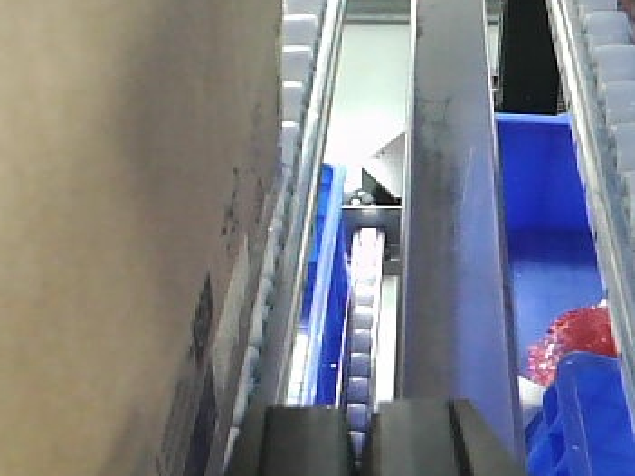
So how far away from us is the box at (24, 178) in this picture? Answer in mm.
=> 102 mm
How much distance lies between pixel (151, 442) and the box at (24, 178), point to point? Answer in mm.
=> 81 mm
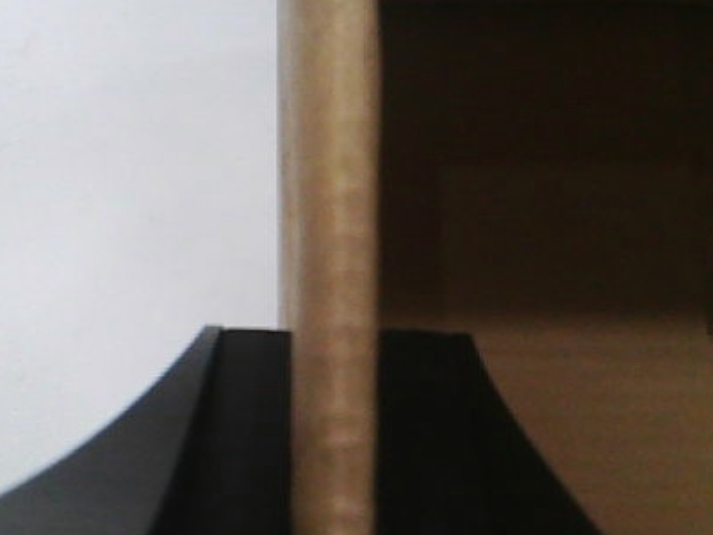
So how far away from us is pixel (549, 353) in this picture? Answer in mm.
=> 319 mm
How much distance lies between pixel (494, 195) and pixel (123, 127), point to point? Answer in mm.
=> 158 mm
